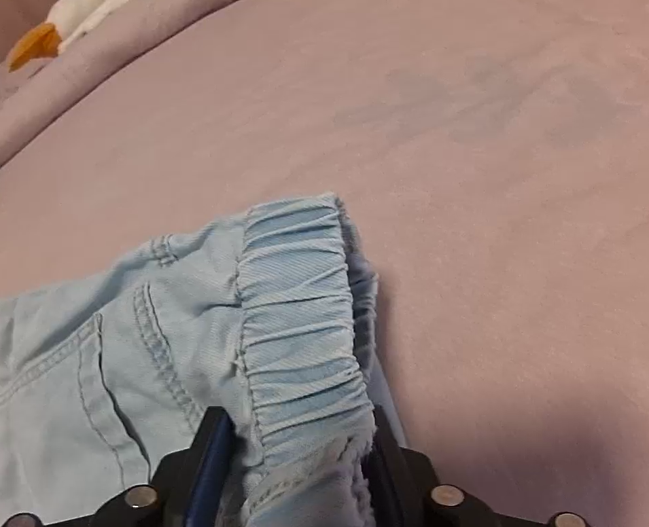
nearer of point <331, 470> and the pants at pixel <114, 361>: Point <331, 470>
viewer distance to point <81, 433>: 12.5 centimetres
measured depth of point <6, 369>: 14.6 centimetres
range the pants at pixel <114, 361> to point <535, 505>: 13.9 centimetres
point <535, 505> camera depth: 9.3 centimetres
